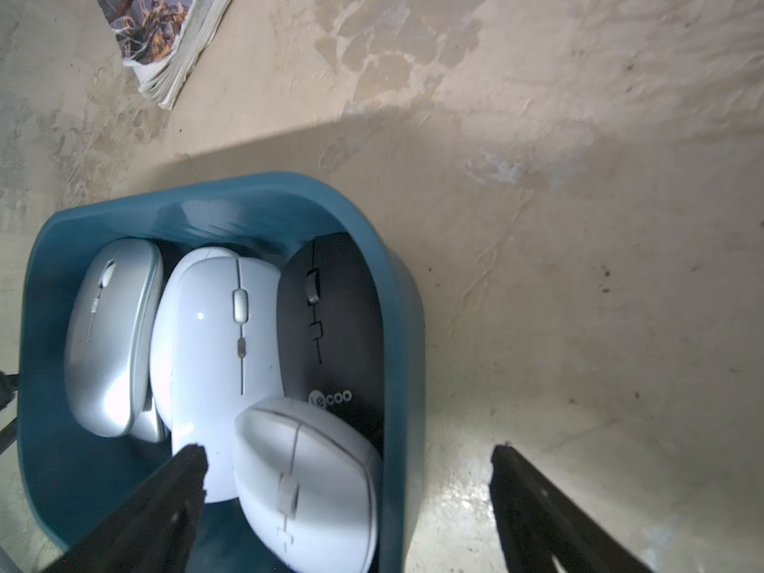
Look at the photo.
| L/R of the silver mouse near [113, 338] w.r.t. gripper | left |
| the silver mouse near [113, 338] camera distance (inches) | 6.6 |
